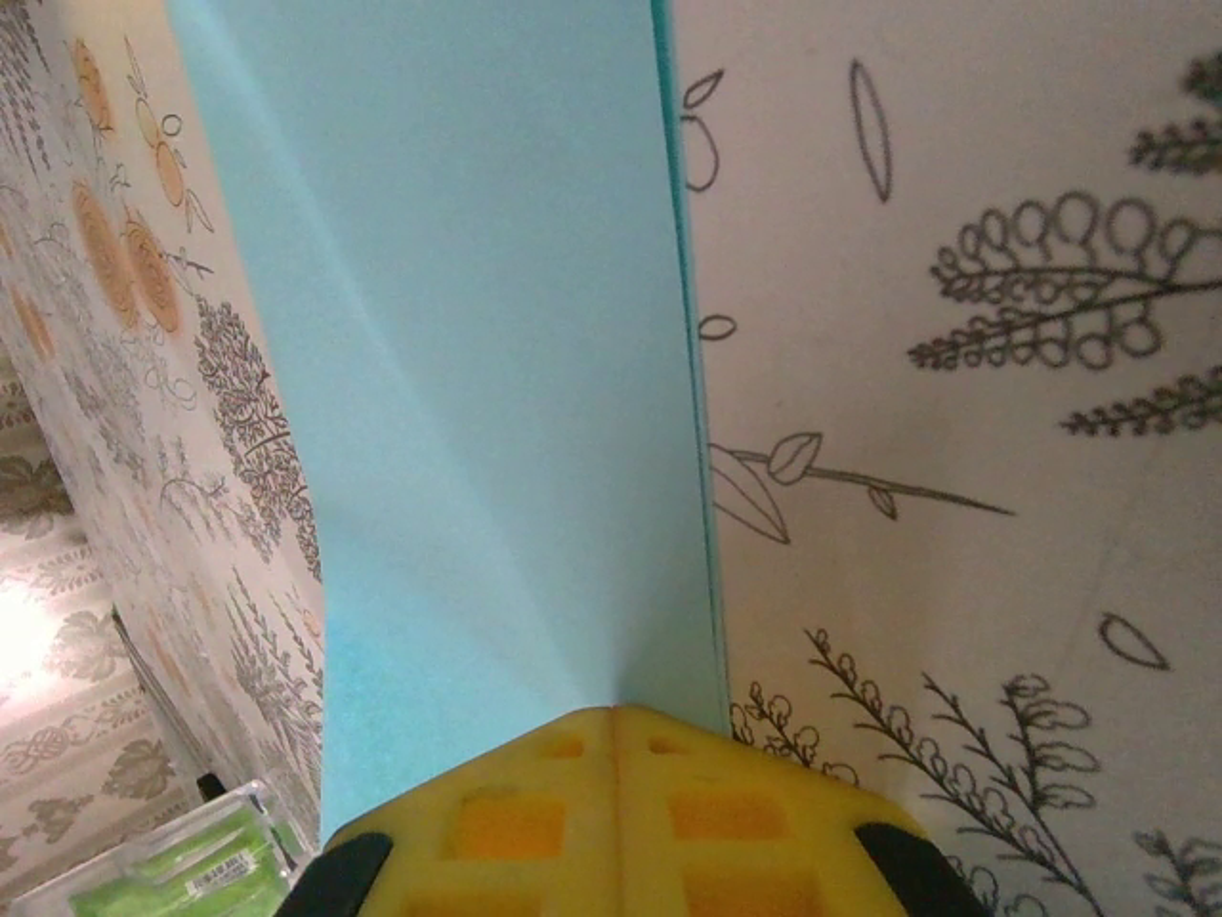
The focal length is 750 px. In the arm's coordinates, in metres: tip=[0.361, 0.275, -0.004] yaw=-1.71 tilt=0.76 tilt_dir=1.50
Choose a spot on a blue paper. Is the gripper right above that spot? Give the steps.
Blue paper: pixel (443, 170)
Going straight down, the gripper lands at: (627, 740)
Error right in the image ≈ -0.025 m
Error up in the image ≈ 0.065 m
Image right, in the arm's axes = (cos(yaw), sin(yaw)) = (cos(-1.71), sin(-1.71)) = (-0.139, -0.990)
Image up, in the arm's axes = (-sin(yaw), cos(yaw)) = (0.990, -0.139)
Move = error right × image right + error up × image up = -0.025 × (-0.139, -0.990) + 0.065 × (0.990, -0.139) = (0.068, 0.016) m
New position = tip + move = (0.361, 0.275) + (0.068, 0.016) = (0.429, 0.291) m
Distance to move = √(0.068² + 0.016²) = 0.070 m
Lined up (within 0.02 m)? 0.070 ≥ 0.02, so no
